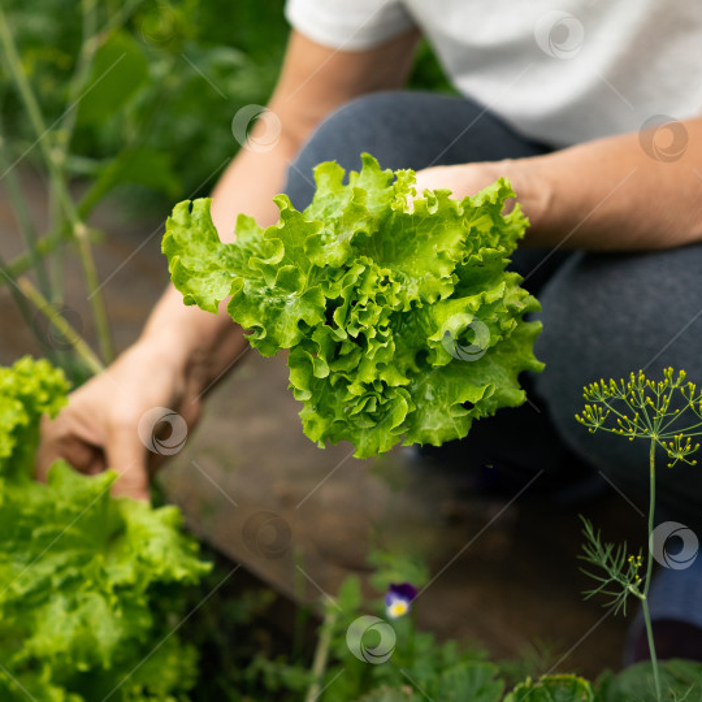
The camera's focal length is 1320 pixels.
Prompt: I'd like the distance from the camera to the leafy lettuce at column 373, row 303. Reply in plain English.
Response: Estimated at 758 mm.

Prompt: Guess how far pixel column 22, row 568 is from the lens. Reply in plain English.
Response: 934 mm from the camera.

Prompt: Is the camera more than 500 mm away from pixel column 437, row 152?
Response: yes

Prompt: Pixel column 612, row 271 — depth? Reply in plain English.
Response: That's 978 mm.

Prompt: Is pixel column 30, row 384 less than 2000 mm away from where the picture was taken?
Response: yes

